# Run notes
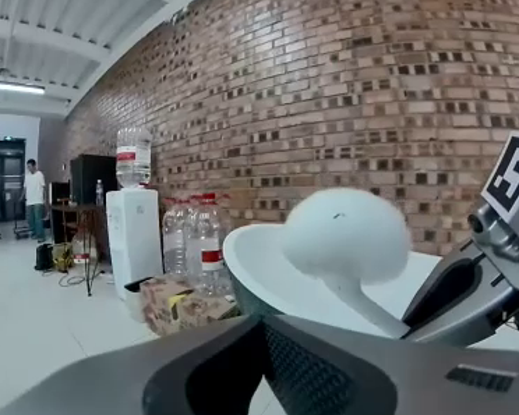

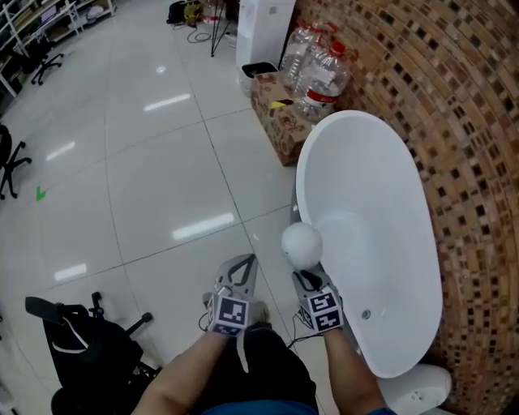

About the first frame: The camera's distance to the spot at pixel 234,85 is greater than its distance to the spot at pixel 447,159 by 0.479 metres.
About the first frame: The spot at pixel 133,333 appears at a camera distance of 1.031 metres.
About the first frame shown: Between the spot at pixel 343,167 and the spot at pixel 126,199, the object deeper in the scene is the spot at pixel 126,199.
